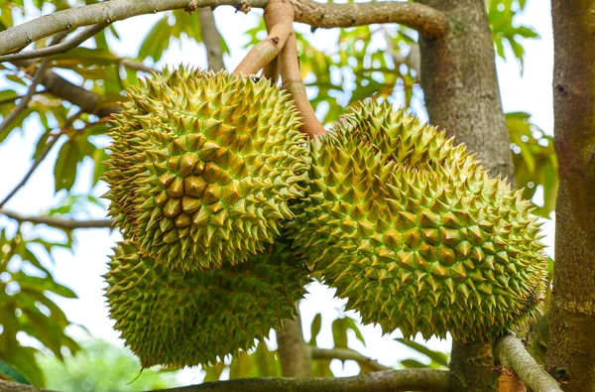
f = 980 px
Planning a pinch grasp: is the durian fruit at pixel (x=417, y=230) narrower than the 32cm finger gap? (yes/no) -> yes
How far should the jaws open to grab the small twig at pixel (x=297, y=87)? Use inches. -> around 0.7in
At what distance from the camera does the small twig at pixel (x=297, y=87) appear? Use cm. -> around 105.6cm
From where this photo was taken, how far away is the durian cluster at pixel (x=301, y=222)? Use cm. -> around 97.0cm
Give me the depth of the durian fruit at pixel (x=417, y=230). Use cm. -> around 90.5cm
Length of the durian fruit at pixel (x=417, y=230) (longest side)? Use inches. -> around 10.3in
